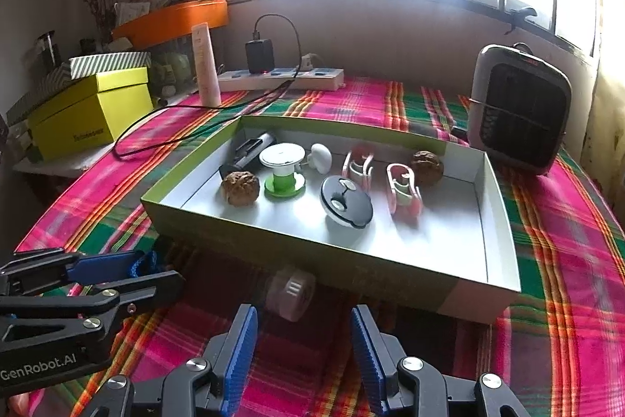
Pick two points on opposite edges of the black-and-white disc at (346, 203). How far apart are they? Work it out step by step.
Physical span ≈ 4.1 cm
Endpoints: (322, 183), (369, 222)
Span in pixels = √((369 - 322)² + (222 - 183)²) = 61 px
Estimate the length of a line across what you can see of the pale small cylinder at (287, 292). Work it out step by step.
Physical span ≈ 2.5 cm
Endpoints: (277, 315), (299, 269)
Span in pixels = √((299 - 277)² + (315 - 269)²) = 51 px
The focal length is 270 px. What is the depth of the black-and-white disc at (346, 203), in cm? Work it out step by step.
Distance = focal length · physical span / span in pixels = 270 · 4.1 / 61 = 18.1 cm
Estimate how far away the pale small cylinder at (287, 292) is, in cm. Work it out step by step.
Distance = focal length · physical span / span in pixels = 270 · 2.5 / 51 = 13.2 cm
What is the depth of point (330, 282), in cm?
15.2
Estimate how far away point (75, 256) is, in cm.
13.0
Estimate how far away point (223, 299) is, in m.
0.157
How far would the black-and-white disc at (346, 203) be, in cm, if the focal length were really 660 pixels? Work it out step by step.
Distance = focal length · physical span / span in pixels = 660 · 4.1 / 61 = 44.4 cm
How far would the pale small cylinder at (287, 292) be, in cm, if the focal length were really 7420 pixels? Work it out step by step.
Distance = focal length · physical span / span in pixels = 7420 · 2.5 / 51 = 363.7 cm
